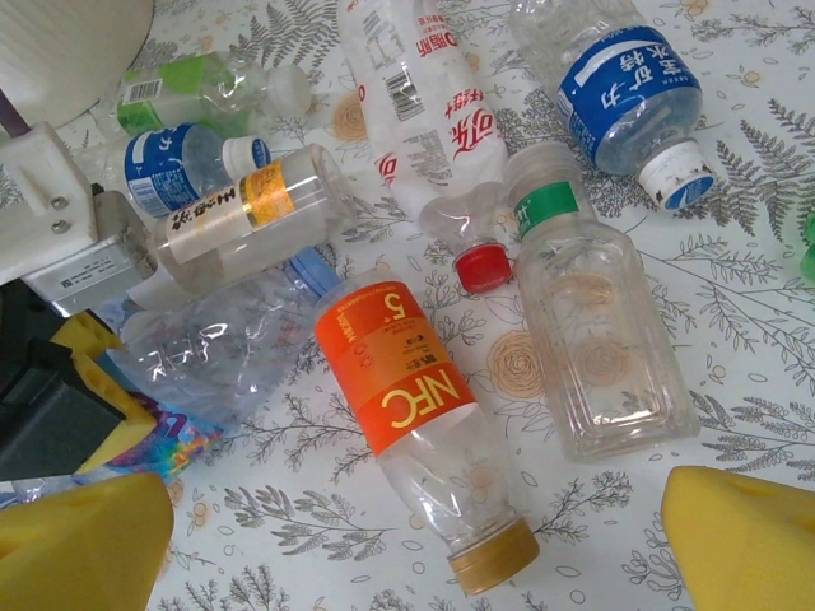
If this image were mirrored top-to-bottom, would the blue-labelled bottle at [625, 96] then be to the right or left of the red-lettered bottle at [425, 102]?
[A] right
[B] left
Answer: A
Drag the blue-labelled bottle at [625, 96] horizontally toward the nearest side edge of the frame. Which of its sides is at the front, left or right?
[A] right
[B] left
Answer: A
